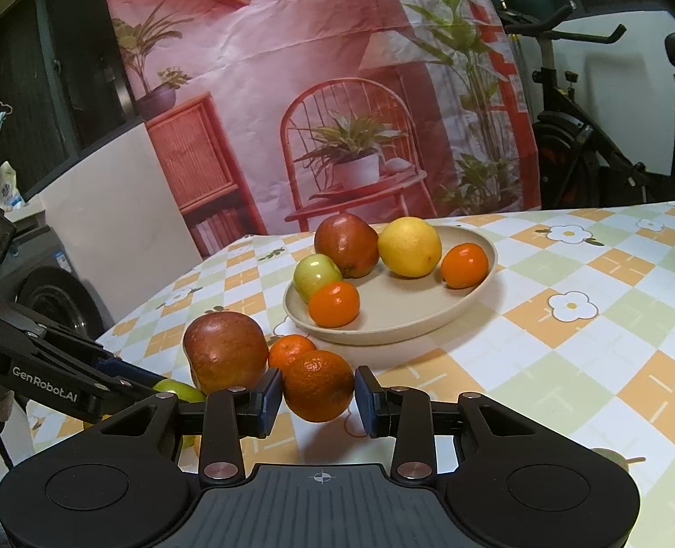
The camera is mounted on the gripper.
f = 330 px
distance camera to point (x=331, y=204): 0.972 meters
depth reading for point (x=578, y=155): 0.889 meters
the mandarin at (x=318, y=384) distance from lens: 0.135 meters
sensor-to-point (x=77, y=317) distance: 1.002 meters
point (x=516, y=347) → the mandarin at (x=318, y=384) length: 0.138 meters
farther from lens, point (x=304, y=206) or point (x=516, y=347): Point (x=304, y=206)
distance camera to point (x=411, y=441): 0.068 meters
